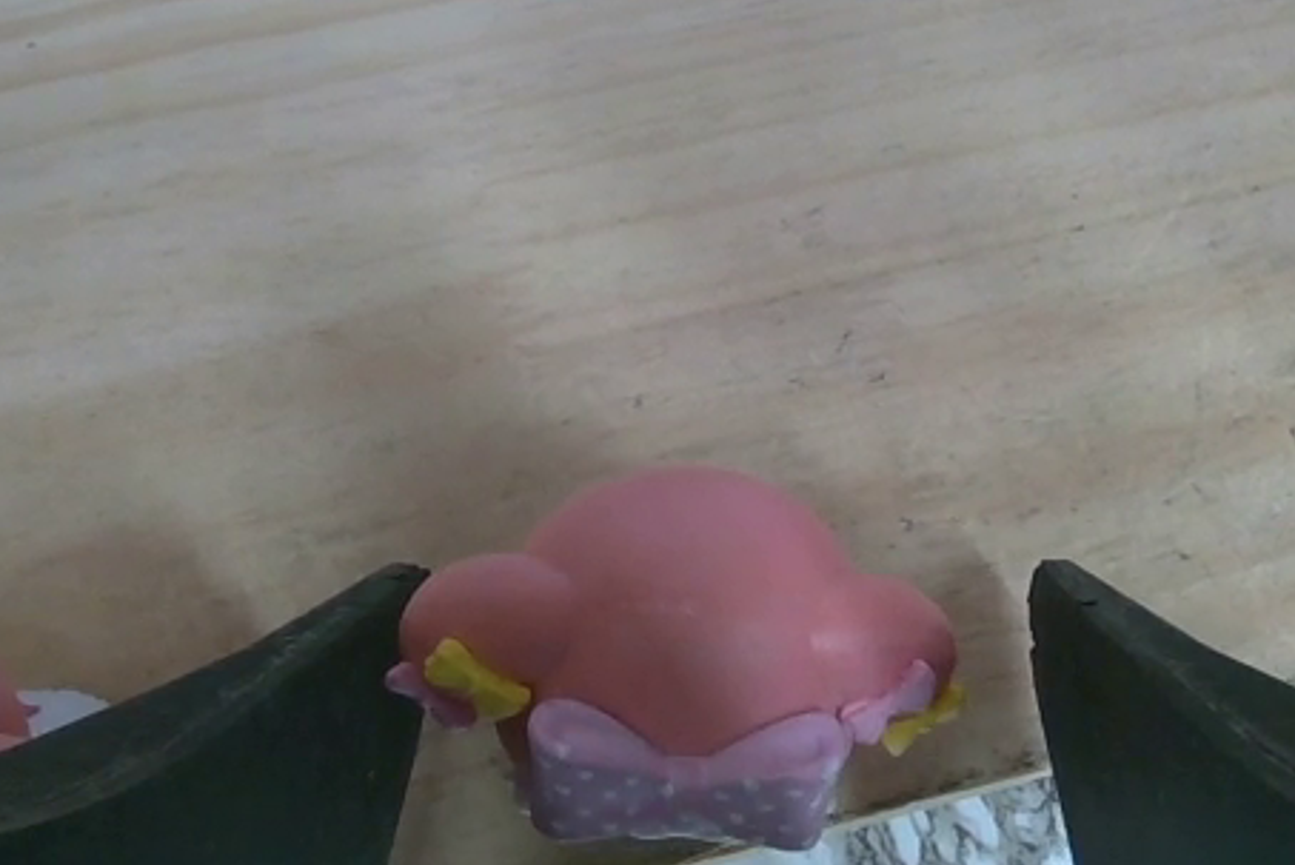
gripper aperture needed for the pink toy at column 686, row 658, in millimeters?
About 41 millimeters across.
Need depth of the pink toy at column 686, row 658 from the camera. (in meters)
That's 0.107 meters.
